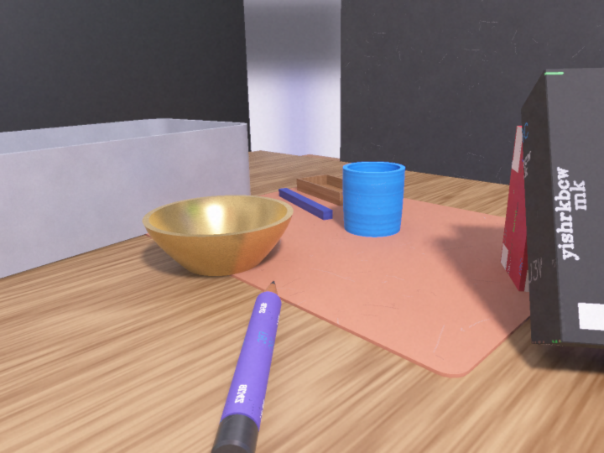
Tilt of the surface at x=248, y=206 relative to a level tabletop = 63°
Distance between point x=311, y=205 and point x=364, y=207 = 8.7 centimeters
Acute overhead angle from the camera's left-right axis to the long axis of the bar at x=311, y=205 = 64°
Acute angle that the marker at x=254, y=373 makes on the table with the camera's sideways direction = 88°
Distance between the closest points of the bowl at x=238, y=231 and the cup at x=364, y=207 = 6.2 centimeters
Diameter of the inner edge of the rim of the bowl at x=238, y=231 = 9.9 centimeters
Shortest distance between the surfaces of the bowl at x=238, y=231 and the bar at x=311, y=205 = 7.9 centimeters
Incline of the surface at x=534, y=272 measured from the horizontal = 90°
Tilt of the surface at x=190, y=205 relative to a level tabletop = 69°
